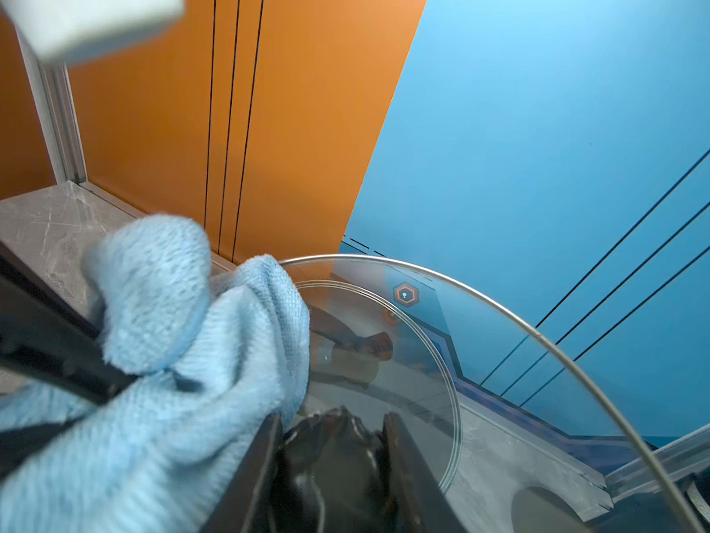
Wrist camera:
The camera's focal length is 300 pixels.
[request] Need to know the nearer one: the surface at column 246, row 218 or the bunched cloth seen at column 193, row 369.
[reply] The bunched cloth seen at column 193, row 369.
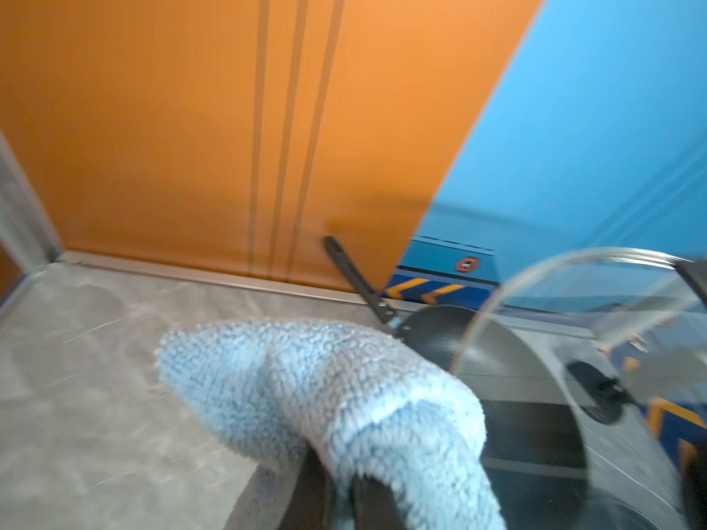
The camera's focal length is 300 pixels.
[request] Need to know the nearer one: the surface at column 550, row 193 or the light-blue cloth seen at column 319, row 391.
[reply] The light-blue cloth seen at column 319, row 391.
